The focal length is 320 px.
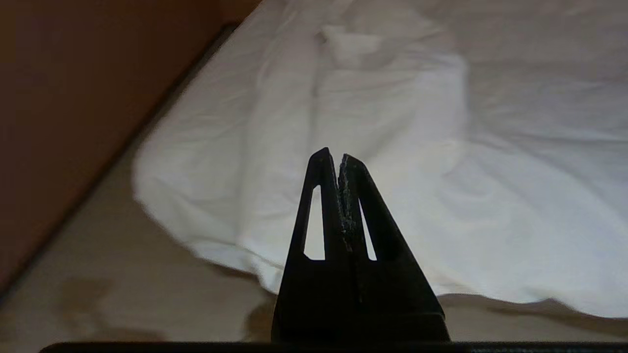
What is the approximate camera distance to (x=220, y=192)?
0.633 meters

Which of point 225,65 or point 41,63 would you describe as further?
point 41,63

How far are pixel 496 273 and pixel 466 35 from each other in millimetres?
628

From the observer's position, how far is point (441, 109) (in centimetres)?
43.6

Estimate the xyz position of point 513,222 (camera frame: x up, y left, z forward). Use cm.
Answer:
(-6.9, -31.1, 48.9)

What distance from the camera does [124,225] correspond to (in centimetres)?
125.7

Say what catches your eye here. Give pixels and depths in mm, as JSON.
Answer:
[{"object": "duvet", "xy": [393, 146], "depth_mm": 436}]

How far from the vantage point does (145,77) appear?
1720 millimetres

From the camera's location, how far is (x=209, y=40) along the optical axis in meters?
2.366

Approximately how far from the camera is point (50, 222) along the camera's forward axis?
1.230 meters

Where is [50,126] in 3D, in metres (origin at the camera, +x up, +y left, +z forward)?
(0.202, 1.022, 1.216)

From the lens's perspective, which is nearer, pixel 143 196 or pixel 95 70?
pixel 143 196

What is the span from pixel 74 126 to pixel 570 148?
164.5cm

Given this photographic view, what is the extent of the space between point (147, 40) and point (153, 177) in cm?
143.7

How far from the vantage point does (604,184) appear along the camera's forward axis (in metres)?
0.467

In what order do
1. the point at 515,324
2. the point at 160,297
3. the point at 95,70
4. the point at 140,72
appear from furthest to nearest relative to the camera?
1. the point at 140,72
2. the point at 95,70
3. the point at 160,297
4. the point at 515,324

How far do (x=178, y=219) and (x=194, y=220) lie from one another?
0.166 feet

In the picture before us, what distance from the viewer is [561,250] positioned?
477mm
